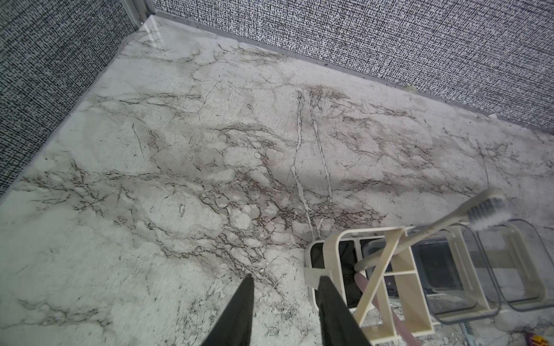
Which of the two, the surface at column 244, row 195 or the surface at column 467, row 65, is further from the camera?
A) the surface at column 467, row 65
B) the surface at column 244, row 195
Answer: A) the surface at column 467, row 65
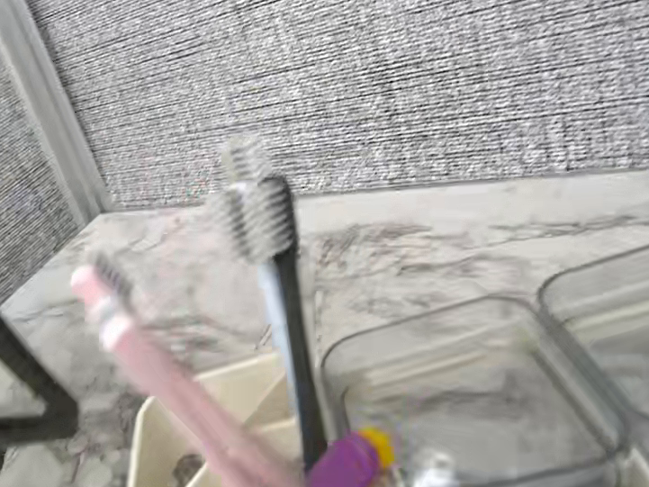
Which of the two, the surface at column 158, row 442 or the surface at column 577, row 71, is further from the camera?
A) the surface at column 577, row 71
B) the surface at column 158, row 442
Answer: A) the surface at column 577, row 71
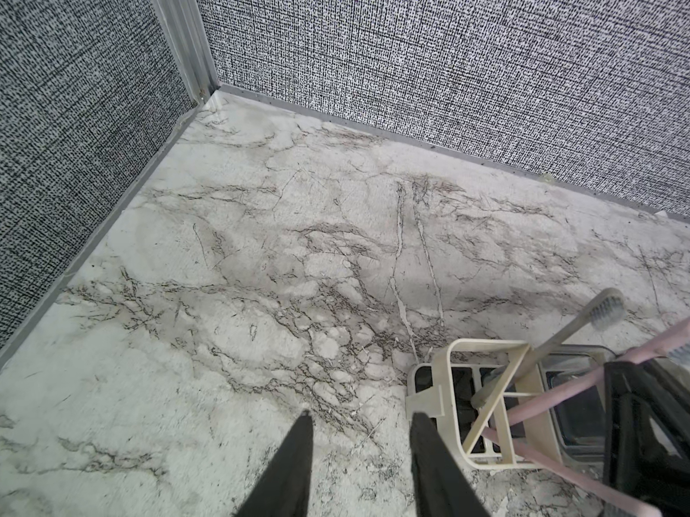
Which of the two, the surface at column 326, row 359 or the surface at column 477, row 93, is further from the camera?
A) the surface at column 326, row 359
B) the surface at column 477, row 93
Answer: B) the surface at column 477, row 93
